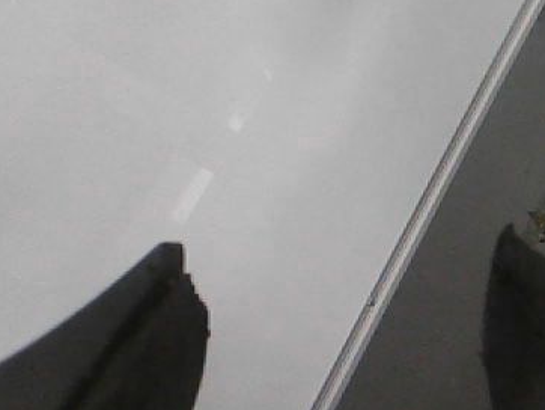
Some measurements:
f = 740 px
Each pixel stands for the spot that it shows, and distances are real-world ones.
Operator: If I drew a straight line from the spot at pixel column 100, row 234 to the spot at pixel column 270, row 80, how long would it be?
Robot: 10.6 centimetres.
Operator: What's the distance from my viewpoint to the spot at pixel column 232, row 59?
Robot: 34.0 centimetres.
Operator: Is the spot at pixel column 100, row 234 nearer the camera than the spot at pixel column 304, row 178, or is it the reverse?
Robot: The spot at pixel column 100, row 234.
Operator: How far into the scene is the spot at pixel column 446, row 47, counting from the camera?
Robot: 42.5 centimetres.
Operator: Quick one: depth of the spot at pixel column 270, row 80?
Robot: 35.6 centimetres.
